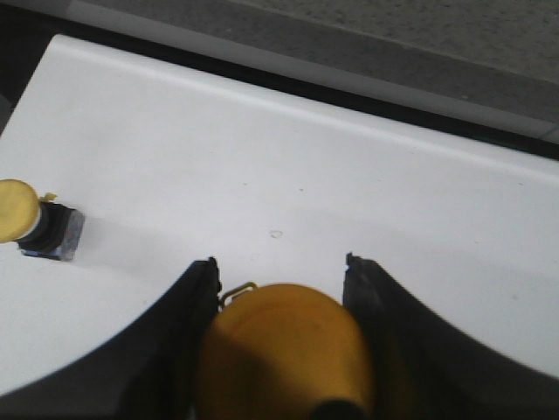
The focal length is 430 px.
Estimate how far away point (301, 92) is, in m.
0.357
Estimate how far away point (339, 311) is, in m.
0.100
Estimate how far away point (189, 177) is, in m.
0.331
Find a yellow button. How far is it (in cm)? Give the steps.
Position in the image: (18, 197)
Edge pixels: (19, 180), (19, 236)
Size in the image = 236 - 180 = 56 px
Real size: about 3.2 cm
Distance from the camera = focal length * real size / size in the image = 430 * 3.2 / 56 = 24.6 cm
